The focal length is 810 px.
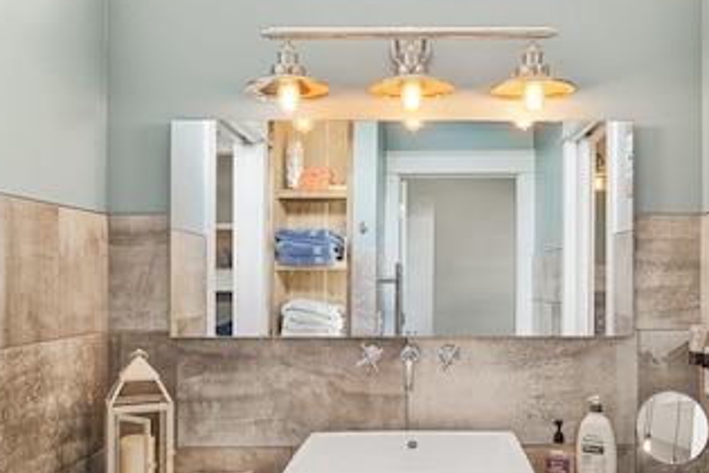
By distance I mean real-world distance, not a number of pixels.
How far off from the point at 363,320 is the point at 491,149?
1.76 feet

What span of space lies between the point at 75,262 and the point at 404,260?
758 millimetres

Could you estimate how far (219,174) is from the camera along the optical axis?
207cm

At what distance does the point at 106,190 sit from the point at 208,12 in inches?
20.1

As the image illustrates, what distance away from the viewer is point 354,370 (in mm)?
2024

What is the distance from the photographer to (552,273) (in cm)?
200

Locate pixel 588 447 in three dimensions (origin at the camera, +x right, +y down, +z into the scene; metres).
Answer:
(0.56, 0.51, 1.87)

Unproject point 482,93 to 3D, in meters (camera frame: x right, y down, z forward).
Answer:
(0.33, -0.36, 2.06)

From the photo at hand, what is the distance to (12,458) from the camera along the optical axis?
1.57m

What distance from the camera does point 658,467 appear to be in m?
1.90

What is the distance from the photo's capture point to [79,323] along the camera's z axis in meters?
1.90

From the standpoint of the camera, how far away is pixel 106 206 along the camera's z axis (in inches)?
82.5

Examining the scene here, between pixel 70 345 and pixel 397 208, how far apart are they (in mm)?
819

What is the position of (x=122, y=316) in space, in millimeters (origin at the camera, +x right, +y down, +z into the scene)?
(-569, 202, 2067)

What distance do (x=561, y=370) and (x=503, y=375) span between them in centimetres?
15

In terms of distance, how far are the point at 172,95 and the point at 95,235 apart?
40 cm

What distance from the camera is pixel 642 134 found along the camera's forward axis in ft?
6.58

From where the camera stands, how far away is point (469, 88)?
206 cm
